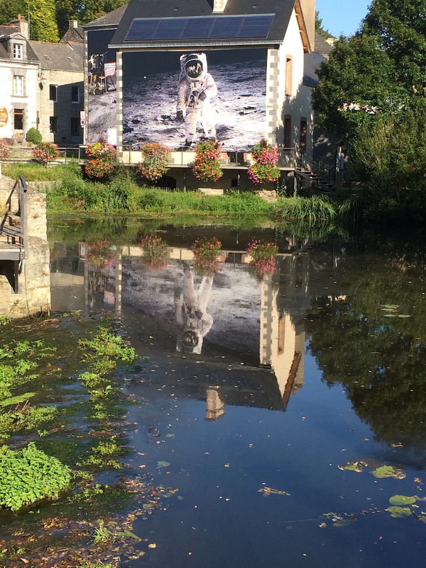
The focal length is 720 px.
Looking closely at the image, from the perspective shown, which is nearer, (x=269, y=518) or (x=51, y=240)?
(x=269, y=518)

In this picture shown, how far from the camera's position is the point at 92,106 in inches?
1580

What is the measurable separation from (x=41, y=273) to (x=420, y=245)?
15.5 metres

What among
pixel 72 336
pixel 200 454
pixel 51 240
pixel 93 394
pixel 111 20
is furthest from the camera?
pixel 111 20

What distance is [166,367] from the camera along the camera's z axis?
10.7 m

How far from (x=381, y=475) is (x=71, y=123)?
5105 centimetres

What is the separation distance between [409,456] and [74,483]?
3.65 m

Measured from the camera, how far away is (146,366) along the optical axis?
1066 centimetres

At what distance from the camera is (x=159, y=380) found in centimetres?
1010

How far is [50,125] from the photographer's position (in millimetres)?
54031

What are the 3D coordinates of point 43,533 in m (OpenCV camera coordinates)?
(-1.47, 2.16, 6.23)

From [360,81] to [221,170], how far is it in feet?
24.0

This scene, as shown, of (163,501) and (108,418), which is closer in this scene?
(163,501)

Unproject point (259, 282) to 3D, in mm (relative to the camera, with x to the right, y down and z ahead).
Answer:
(1118, -28, 17359)

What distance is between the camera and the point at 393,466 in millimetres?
7703

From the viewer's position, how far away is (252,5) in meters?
34.8

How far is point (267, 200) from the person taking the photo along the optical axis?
3362 cm

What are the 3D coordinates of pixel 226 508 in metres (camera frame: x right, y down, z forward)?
(0.12, 2.11, 6.78)

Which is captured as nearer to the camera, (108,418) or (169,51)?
(108,418)

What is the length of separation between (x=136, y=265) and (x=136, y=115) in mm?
17674

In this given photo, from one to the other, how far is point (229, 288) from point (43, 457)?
31.9 feet

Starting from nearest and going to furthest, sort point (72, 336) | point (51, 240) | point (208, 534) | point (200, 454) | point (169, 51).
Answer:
point (208, 534), point (200, 454), point (72, 336), point (51, 240), point (169, 51)

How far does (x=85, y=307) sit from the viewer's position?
14.3m
